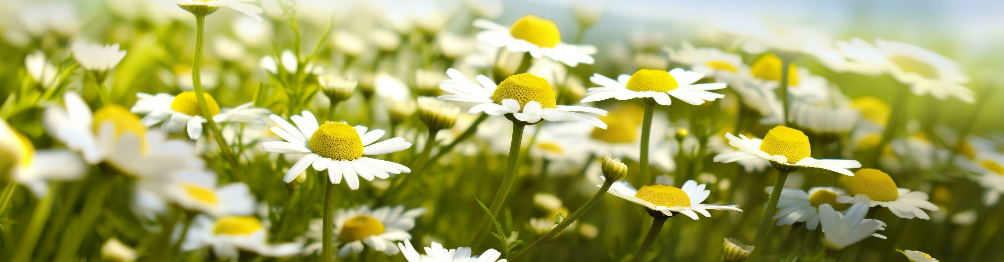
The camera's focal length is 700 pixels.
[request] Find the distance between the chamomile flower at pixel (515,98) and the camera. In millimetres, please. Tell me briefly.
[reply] Maybe 101 mm.
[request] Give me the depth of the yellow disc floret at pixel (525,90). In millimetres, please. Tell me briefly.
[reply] 101 mm.
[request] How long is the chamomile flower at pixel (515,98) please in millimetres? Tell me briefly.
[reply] close to 25 mm
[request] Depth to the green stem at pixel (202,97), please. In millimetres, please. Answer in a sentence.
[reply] The camera is 105 mm from the green stem at pixel (202,97).
